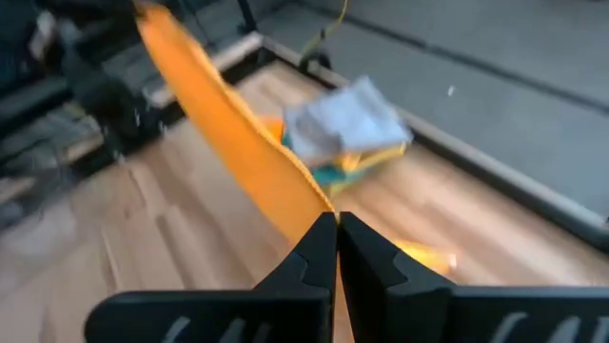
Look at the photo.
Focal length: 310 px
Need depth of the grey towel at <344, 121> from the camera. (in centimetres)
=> around 49.0 cm
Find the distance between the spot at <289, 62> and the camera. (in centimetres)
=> around 73.3 cm
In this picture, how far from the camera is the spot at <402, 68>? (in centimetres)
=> around 204.8 cm
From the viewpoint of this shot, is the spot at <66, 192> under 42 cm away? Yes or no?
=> no
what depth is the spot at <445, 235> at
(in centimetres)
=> around 40.1 cm
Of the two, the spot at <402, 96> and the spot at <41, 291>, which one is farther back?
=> the spot at <402, 96>
